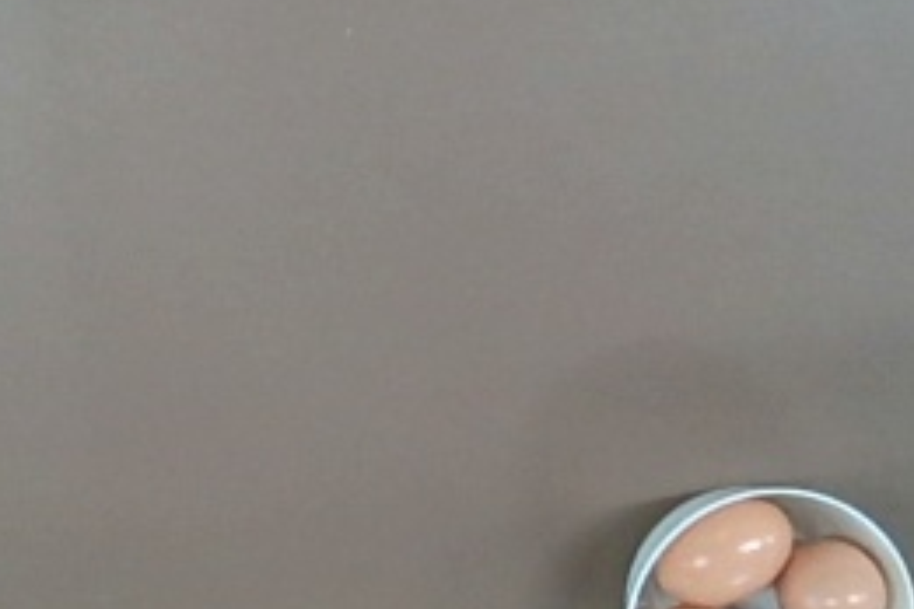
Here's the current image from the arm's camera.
**Question:** Should the camera pan left to bring the egg seen at (730, 551) to the centre of the shot?
**Answer:** no

**Question:** Nudging the egg seen at (730, 551) so it sits nearer the image's vertical centre line means moving it which way, left or right?
**Answer:** left

